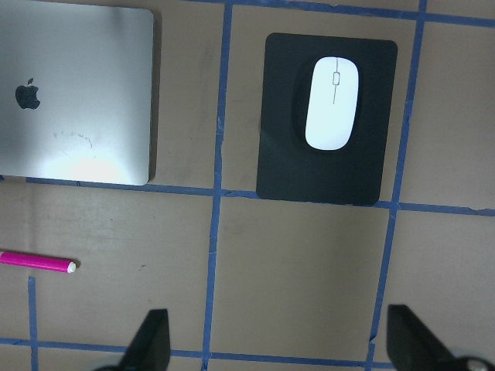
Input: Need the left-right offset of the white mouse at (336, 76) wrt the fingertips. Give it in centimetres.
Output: About 9.2 cm to the right.
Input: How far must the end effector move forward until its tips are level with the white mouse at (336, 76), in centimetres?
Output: 28.8 cm more.
